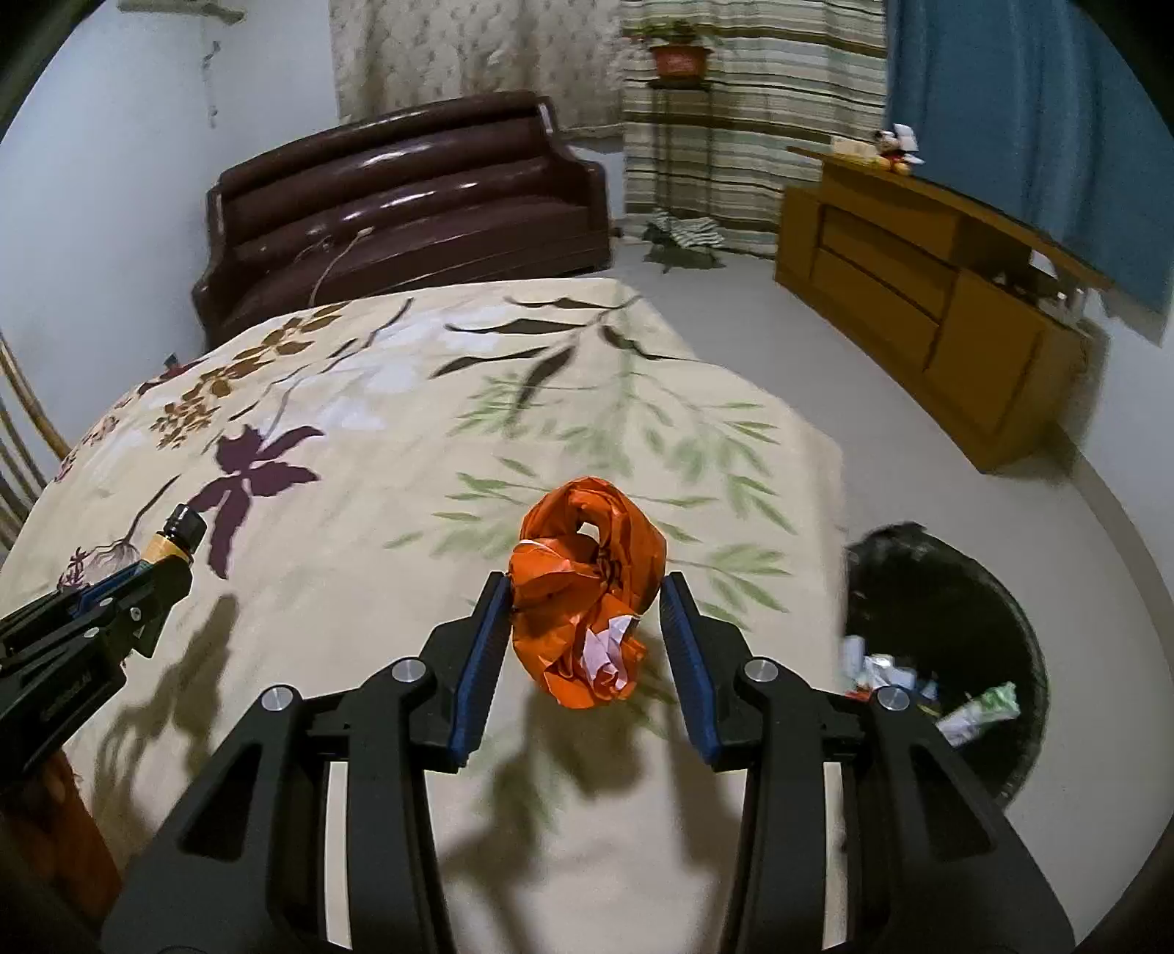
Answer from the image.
The wooden sideboard at (x=899, y=260) sits 107.6 cm from the camera.
The width across the orange wrapper at (x=580, y=594) works out to 3.4 cm.
The orange wrapper at (x=580, y=594) appears at a camera distance of 10.2 cm.
